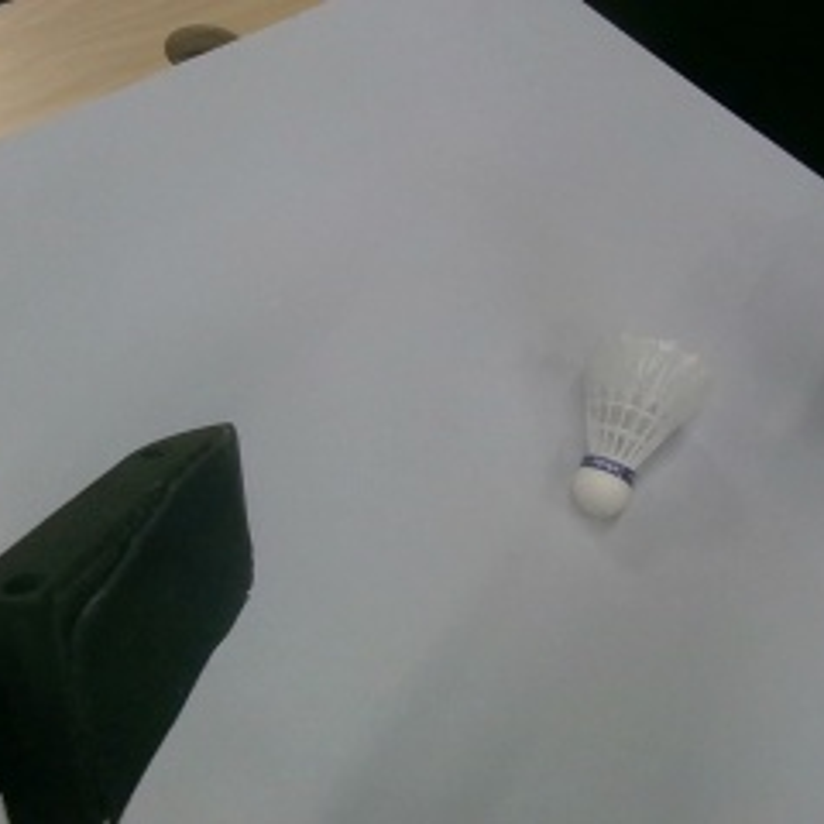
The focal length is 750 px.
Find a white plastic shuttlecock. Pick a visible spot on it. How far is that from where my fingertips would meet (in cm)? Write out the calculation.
Where the fingertips would meet: pixel (566, 454), depth: about 11.2 cm
White plastic shuttlecock: pixel (647, 382), depth: about 33.1 cm
Forward = object depth - fingertip depth = 33.1 - 11.2 = 21.9 cm
Right of the fingertips: about 5.7 cm
Down from the fingertips: about -1.9 cm
Straight-line distance = sqrt(forward^2 + right^2 + down^2) = sqrt(21.9^2 + 5.7^2 + (-1.9)^2) = 22.7 cm
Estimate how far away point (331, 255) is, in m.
0.368
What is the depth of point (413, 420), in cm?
33.7
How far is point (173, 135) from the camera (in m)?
0.373
